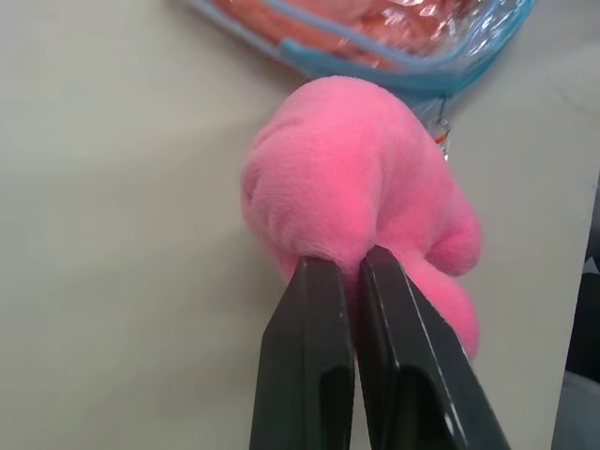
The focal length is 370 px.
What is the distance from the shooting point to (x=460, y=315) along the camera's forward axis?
0.325 feet

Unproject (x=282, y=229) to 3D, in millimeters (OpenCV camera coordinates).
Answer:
(-4, 1, 83)

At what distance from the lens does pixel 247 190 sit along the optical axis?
0.096 metres

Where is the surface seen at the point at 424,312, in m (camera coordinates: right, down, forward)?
(0.022, 0.016, 0.066)

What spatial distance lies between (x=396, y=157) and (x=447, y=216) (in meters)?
0.035

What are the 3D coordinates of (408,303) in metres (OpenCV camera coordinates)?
(0.020, 0.014, 0.068)

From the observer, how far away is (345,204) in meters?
0.079

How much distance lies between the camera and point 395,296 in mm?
68

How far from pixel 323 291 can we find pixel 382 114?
0.055m

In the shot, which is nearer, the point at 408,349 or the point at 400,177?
the point at 408,349

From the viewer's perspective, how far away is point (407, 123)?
108 mm

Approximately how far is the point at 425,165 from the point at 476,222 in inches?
1.82

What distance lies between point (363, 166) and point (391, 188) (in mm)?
21

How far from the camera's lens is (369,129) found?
0.091m

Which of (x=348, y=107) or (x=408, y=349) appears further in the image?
(x=348, y=107)

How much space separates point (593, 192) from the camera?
0.244 meters

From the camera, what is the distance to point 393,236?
10.8cm

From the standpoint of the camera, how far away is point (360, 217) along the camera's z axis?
0.079m

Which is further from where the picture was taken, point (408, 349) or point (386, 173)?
point (386, 173)

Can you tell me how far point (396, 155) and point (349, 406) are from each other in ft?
0.211
